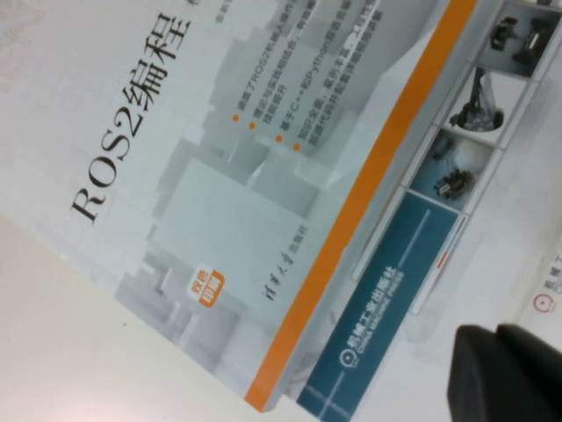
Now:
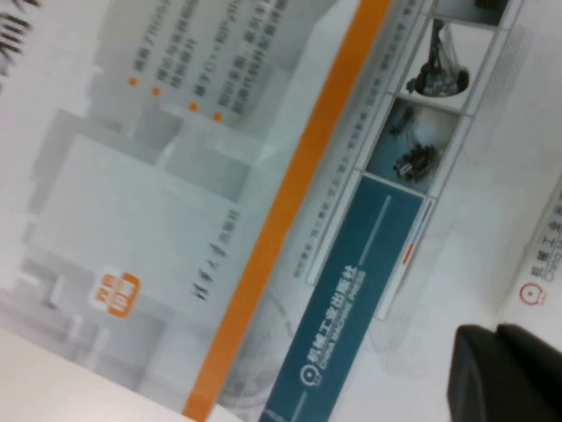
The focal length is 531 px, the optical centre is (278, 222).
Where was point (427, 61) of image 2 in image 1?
[468, 101]
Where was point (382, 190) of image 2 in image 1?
[423, 205]
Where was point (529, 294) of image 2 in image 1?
[542, 303]
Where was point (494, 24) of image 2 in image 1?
[528, 76]
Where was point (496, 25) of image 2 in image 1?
[529, 76]
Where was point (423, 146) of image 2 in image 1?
[461, 171]
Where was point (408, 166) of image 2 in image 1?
[447, 187]
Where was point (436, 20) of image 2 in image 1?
[479, 68]
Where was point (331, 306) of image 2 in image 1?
[371, 300]
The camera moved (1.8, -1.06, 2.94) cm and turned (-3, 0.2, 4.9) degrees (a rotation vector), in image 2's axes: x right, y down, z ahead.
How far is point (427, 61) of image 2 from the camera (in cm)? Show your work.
In image 1: (468, 101)
Lens distortion: small
Without the rotation = (468, 101) rotated by (3, -0.2, -4.9) degrees = (456, 56)
Shift in x = 456 - 427 = 29 px
Pixels from centre = 456 - 278 = 178 px
Depth = (focal length * move right - pixels from centre * move ahead) / shift = (531 * 1.8 - 178 * 2.94) / 29 = (955.8 - 523.32) / 29 = 432.48 / 29 = 14.9 cm
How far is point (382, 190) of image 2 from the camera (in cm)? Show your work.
In image 1: (423, 205)
Lens distortion: small
Without the rotation = (423, 205) rotated by (3, -0.2, -4.9) degrees = (418, 165)
Shift in x = 418 - 382 = 36 px
Pixels from centre = 418 - 278 = 140 px
Depth = (focal length * move right - pixels from centre * move ahead) / shift = (531 * 1.8 - 140 * 2.94) / 36 = (955.8 - 411.6) / 36 = 544.2 / 36 = 15.1 cm
